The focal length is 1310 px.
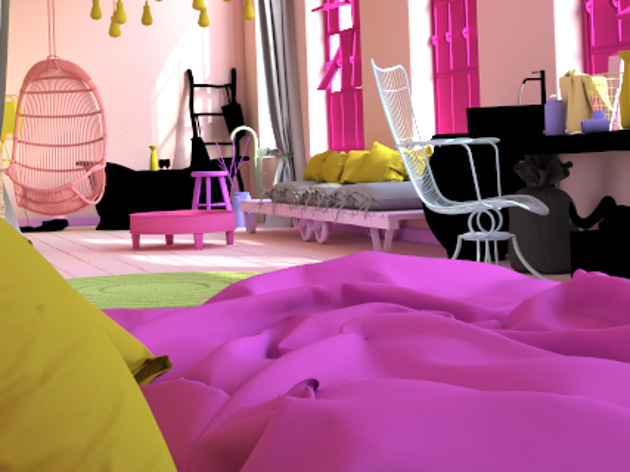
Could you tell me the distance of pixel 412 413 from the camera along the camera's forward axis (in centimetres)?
180

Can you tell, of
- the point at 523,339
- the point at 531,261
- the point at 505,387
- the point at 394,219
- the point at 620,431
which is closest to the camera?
the point at 620,431

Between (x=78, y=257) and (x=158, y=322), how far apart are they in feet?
24.7

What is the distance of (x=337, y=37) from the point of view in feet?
43.0

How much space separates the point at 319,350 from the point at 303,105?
10963 mm

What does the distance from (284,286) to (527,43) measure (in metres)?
5.92

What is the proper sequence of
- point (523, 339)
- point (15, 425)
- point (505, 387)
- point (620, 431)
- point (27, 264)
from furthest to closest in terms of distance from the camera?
1. point (523, 339)
2. point (505, 387)
3. point (620, 431)
4. point (27, 264)
5. point (15, 425)

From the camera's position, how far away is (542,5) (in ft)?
27.9

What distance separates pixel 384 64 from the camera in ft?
36.4

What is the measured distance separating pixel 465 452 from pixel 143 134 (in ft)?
43.4

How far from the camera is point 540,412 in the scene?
6.11ft

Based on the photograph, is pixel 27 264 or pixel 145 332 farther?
pixel 145 332

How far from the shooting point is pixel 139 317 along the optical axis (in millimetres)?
2943

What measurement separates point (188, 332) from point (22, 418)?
4.05 feet

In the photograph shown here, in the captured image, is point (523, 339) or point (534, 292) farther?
point (534, 292)

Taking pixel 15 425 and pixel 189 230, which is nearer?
pixel 15 425

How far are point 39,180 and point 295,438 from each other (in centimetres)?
1306

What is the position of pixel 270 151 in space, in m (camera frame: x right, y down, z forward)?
(-0.48, -0.92, 14.21)

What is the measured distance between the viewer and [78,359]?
1.55 metres

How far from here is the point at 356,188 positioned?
9801 millimetres

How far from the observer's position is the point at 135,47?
14697mm

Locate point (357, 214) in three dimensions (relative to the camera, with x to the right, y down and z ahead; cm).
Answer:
(31, -16, 960)

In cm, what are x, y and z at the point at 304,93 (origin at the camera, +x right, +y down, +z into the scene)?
(-10, -143, 1313)
